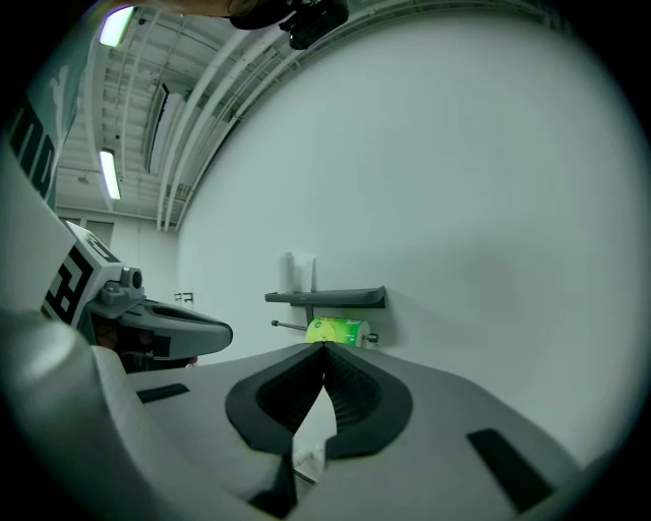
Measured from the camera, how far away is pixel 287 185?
1.668 ft

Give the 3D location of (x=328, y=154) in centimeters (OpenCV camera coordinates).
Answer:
(0.7, -33.2, 41.7)

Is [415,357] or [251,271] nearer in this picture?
[415,357]

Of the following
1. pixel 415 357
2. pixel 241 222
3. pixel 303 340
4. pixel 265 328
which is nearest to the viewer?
pixel 415 357

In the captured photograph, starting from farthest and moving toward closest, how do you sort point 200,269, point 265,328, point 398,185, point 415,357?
point 200,269, point 265,328, point 398,185, point 415,357

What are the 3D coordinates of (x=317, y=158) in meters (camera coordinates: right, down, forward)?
(-0.026, -0.332, 0.438)

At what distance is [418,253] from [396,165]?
0.693 feet

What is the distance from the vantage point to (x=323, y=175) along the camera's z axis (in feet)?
1.38

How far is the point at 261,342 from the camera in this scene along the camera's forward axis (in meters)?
0.54

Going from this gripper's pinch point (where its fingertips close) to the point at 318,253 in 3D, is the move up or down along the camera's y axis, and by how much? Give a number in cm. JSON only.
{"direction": "up", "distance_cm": 7.4}

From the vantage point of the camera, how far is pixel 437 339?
24.2 centimetres

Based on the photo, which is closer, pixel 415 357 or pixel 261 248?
pixel 415 357

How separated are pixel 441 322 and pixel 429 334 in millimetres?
34

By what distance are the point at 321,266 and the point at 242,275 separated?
1.434 ft

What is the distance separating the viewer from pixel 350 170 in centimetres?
37.1

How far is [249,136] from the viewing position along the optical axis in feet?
2.65

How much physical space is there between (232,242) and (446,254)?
0.86 m

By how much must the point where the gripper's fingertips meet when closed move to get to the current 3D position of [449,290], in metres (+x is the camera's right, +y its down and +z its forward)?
(0.238, 0.001, 0.134)

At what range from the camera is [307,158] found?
465 mm

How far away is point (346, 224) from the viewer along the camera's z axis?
37.0 cm

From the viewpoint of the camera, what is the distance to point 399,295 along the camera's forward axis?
11.58 inches

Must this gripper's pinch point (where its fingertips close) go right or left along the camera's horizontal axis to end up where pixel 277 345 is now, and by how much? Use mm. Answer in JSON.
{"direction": "left", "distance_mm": 165}

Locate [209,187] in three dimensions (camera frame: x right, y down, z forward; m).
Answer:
(-1.153, -0.731, 1.216)

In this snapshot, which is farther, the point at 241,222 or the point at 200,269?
the point at 200,269

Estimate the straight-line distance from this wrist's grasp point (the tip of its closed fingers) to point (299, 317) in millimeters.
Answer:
358

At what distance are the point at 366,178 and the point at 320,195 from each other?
138mm

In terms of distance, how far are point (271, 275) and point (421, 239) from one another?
46.4 centimetres
